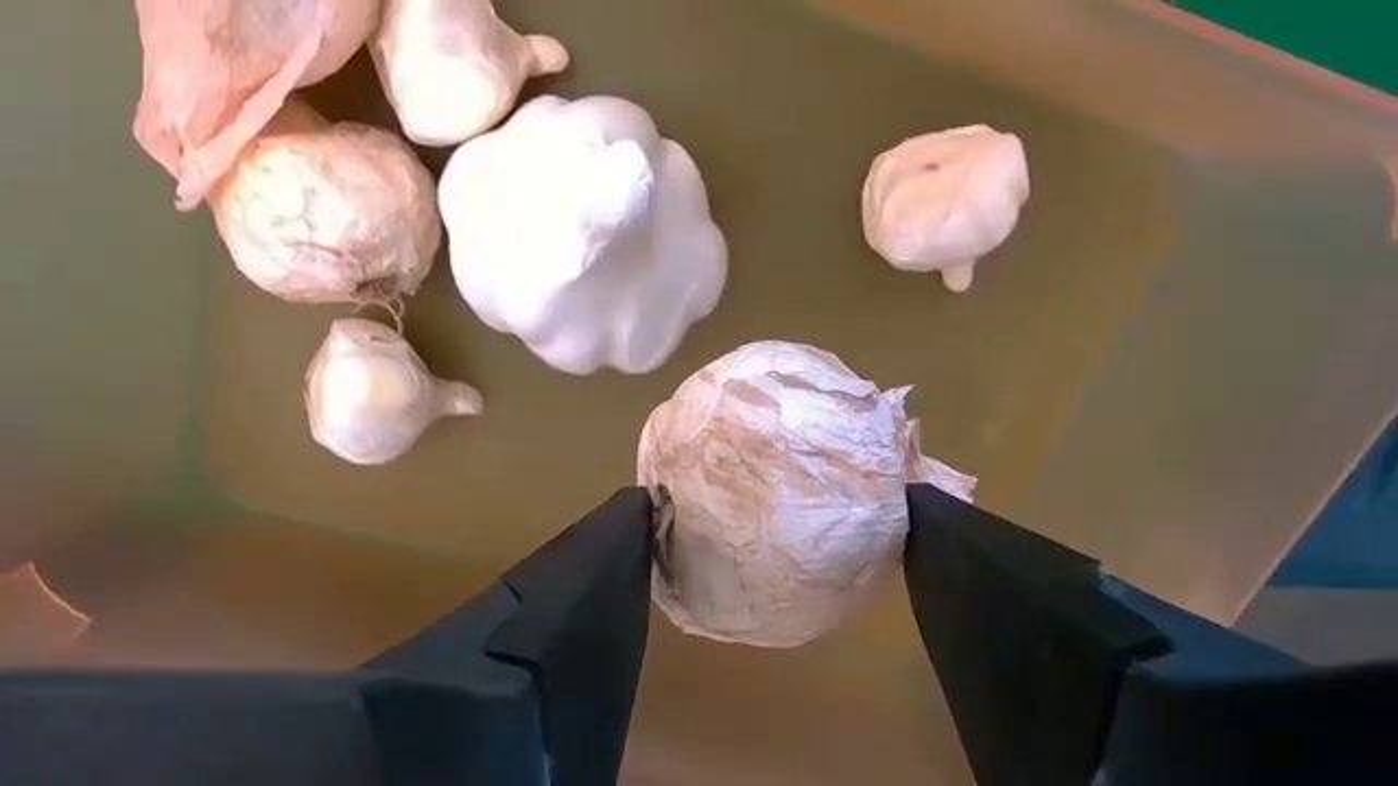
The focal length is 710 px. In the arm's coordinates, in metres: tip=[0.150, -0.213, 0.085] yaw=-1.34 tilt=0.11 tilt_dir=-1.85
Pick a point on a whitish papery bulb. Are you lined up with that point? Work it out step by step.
Whitish papery bulb: pixel (780, 487)
Spot straight below the gripper: (770, 523)
Error right in the picture ≈ 0.000 m
Error up in the picture ≈ 0.011 m
Picture right, in the arm's axes = (cos(yaw), sin(yaw)) = (cos(-1.34), sin(-1.34)) = (0.229, -0.973)
Picture up, in the arm's axes = (-sin(yaw), cos(yaw)) = (0.973, 0.229)
Move = error right × picture right + error up × picture up = 0.000 × (0.229, -0.973) + 0.011 × (0.973, 0.229) = (0.011, 0.003) m
Target = tip + move = (0.150, -0.213) + (0.011, 0.003) = (0.161, -0.210) m
Distance to move = √(0.011² + 0.003²) = 0.011 m
Lined up (within 0.02 m)? 0.011 < 0.02, so yes
